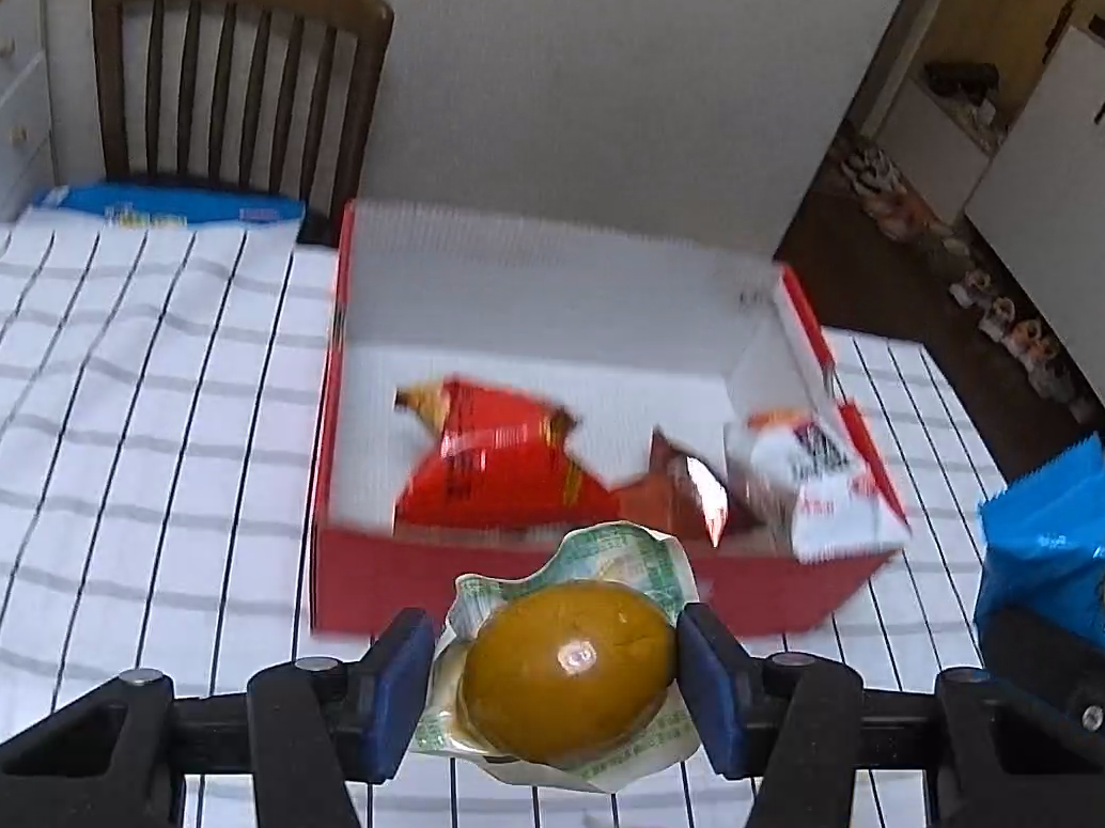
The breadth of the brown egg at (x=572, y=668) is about 3.9cm.
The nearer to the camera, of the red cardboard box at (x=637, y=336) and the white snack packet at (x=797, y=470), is the white snack packet.
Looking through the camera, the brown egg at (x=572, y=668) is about 12.7cm away.
